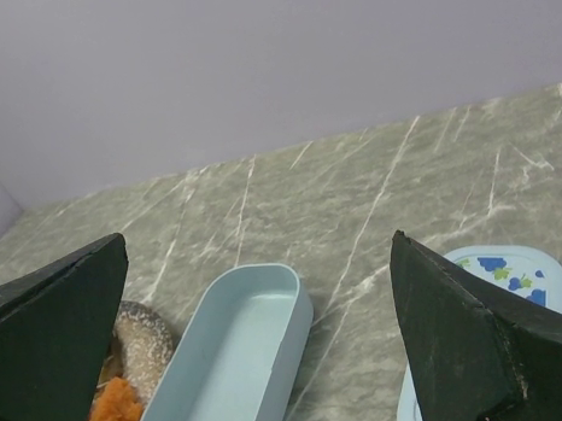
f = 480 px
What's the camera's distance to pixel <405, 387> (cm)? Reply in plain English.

From where the picture was taken, pixel <405, 387> is about 34.1 centimeters away.

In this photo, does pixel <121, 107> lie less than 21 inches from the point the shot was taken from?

no

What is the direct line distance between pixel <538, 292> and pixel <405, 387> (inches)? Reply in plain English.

A string stretched from pixel <538, 292> to pixel <405, 387> would measure 4.7 inches.

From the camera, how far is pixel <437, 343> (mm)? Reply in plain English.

Looking through the camera, pixel <437, 343> is about 108 millimeters away.

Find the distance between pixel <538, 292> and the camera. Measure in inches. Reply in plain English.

From the lens, pixel <538, 292> is about 13.8 inches away.

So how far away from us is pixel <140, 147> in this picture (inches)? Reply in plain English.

Pixel <140, 147> lies at roughly 30.3 inches from the camera.

